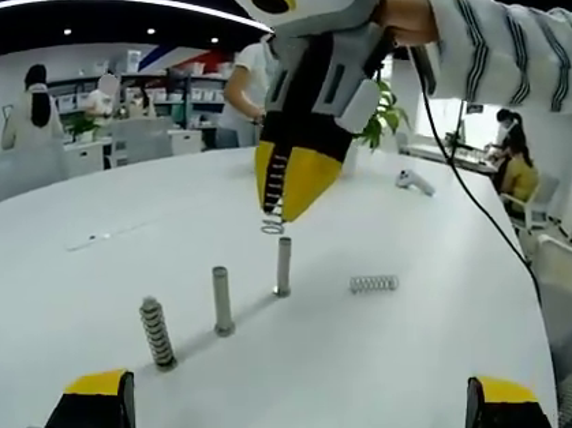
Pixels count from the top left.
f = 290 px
In camera coordinates, the spot at x=415, y=139 has a depth of one hundred eighty-nine inches.
Looking at the spot at x=447, y=217 and the end pin at x=283, y=265, the camera sits closer to the end pin at x=283, y=265.
The real-world distance between the end pin at x=283, y=265 and the spot at x=377, y=96 is approximately seven inches.
Checking the spot at x=254, y=286 against the spot at x=412, y=427, the one with less depth is the spot at x=412, y=427.
Between the spot at x=372, y=400 and the spot at x=294, y=292, the one more in the foreground is the spot at x=372, y=400.
Relative to the camera, the spot at x=377, y=96 sits at a depth of six inches.
A straight line from the spot at x=372, y=400 to the spot at x=294, y=292 would be six inches long.
